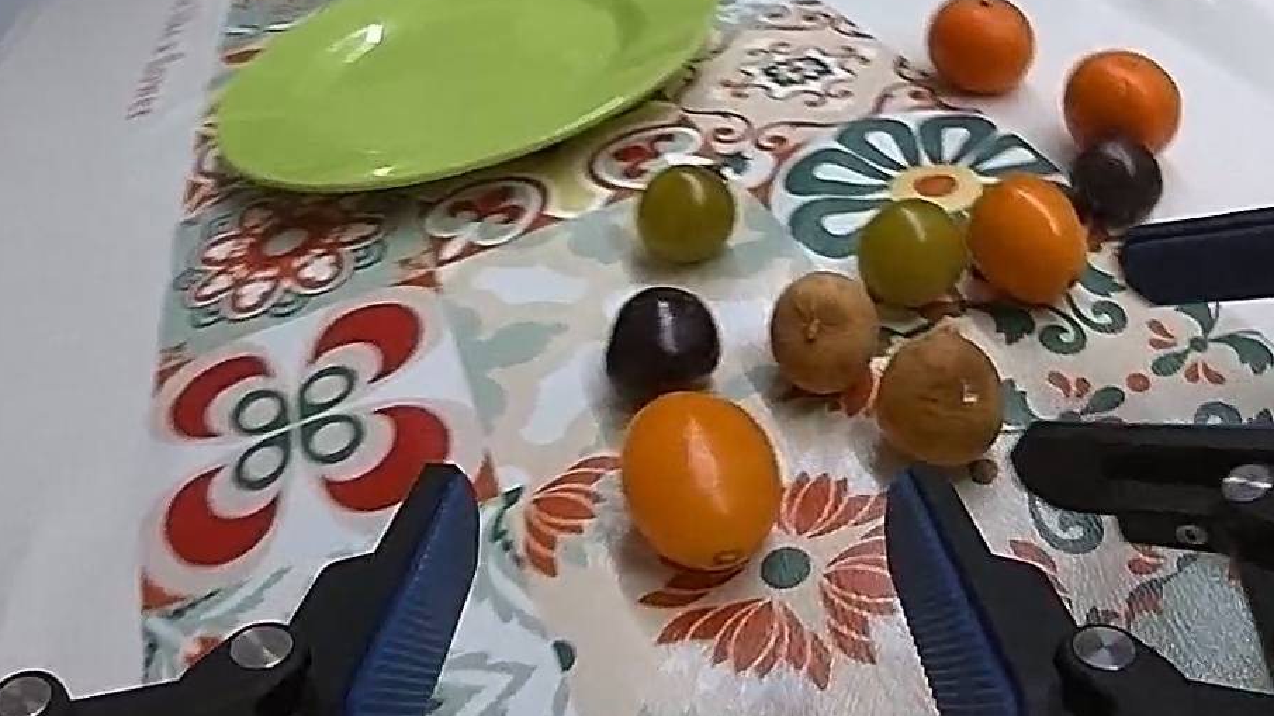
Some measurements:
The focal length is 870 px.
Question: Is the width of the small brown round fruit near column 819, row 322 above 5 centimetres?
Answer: no

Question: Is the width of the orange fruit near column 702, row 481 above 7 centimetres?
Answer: no

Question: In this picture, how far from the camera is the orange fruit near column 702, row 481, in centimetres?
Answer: 16

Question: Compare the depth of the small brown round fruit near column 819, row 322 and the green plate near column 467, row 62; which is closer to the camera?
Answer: small brown round fruit

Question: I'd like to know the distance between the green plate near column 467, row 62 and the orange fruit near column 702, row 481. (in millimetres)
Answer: 253

